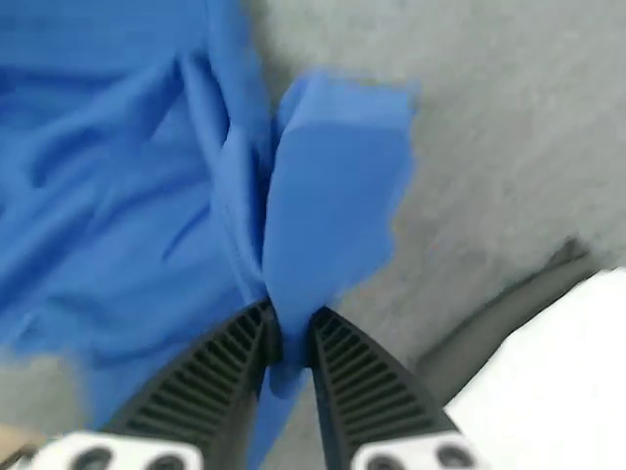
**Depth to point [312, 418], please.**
290 mm

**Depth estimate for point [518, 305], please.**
303 mm

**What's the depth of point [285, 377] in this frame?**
136 mm

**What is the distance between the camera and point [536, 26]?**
314 mm

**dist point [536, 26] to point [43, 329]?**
371 mm

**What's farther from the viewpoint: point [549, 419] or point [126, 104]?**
point [549, 419]

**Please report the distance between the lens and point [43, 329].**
242 mm

